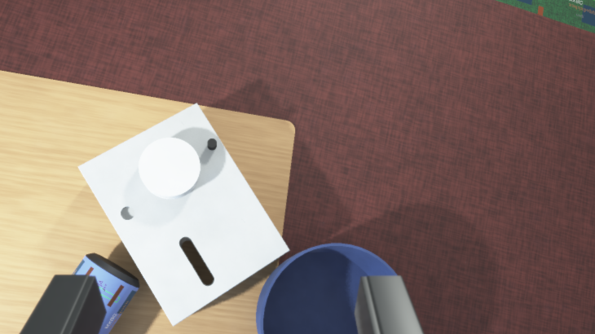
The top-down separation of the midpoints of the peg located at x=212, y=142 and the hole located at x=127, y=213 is 0.09 m.
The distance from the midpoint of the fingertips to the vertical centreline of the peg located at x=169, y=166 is 0.10 m.
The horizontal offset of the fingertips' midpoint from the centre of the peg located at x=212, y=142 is 0.12 m.
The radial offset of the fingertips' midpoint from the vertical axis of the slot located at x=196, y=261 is 0.02 m.
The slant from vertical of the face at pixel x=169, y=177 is 90 degrees.
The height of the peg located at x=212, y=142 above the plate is 0.01 m.
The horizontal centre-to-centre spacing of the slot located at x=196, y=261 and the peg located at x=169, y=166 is 0.08 m.
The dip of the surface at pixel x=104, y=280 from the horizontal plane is 7 degrees.
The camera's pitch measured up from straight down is 18 degrees.
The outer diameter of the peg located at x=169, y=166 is 0.05 m.
